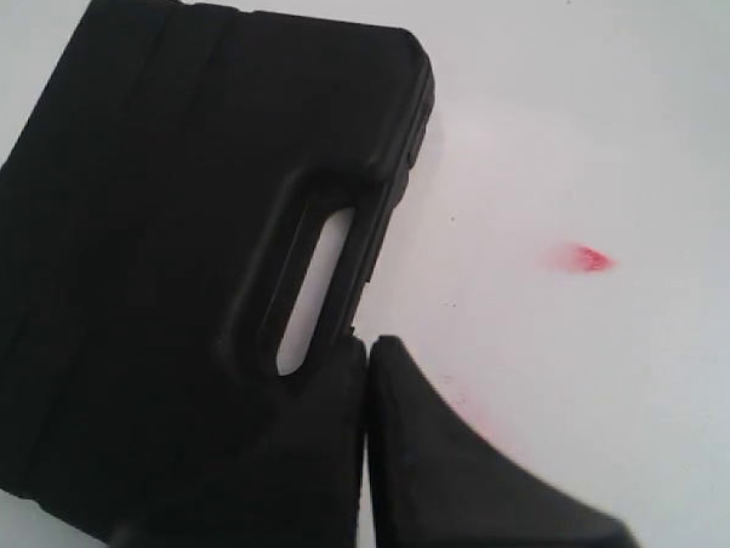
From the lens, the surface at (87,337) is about 0.295 m away.
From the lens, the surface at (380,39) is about 0.301 m away.
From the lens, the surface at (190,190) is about 0.303 m away.
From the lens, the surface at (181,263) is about 0.294 m away.
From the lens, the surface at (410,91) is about 0.294 m away.
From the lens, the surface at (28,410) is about 0.291 m away.
